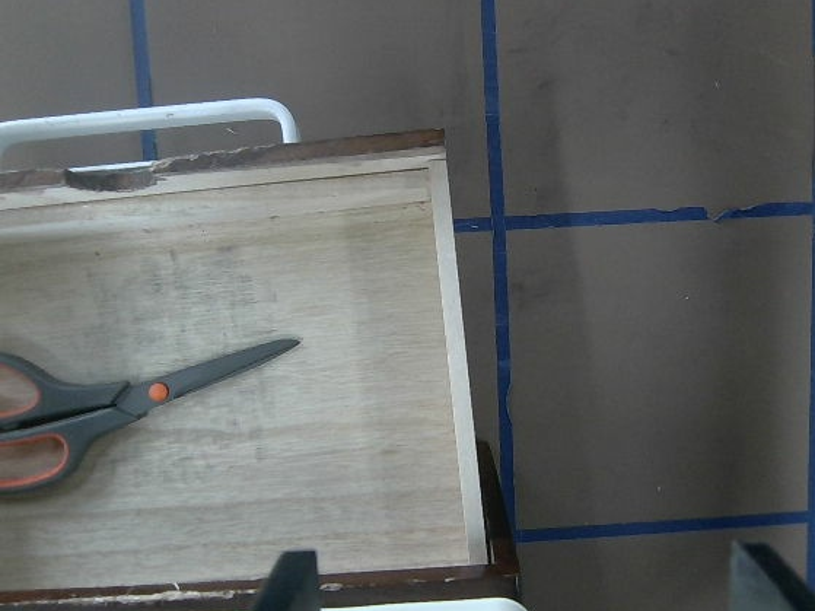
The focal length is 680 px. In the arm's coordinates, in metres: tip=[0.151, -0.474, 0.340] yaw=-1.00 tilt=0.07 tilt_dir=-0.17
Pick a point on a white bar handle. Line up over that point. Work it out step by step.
White bar handle: at (241, 108)
Spot straight below the gripper: (470, 368)
Offset right in the picture ≈ -0.119 m
Offset up in the picture ≈ 0.155 m
Picture right, in the arm's axes = (cos(yaw), sin(yaw)) = (cos(-1.00), sin(-1.00)) = (0.540, -0.841)
Picture up, in the arm's axes = (-sin(yaw), cos(yaw)) = (0.841, 0.540)
Move = offset right · picture right + offset up · picture up = -0.119 · (0.540, -0.841) + 0.155 · (0.841, 0.540) = (0.066, 0.184) m
Goal = tip + move = (0.151, -0.474) + (0.066, 0.184) = (0.217, -0.290) m
Distance to move = √(0.066² + 0.184²) = 0.195 m
Lined up before the move (within 0.02 m)? 0.195 ≥ 0.02, so no
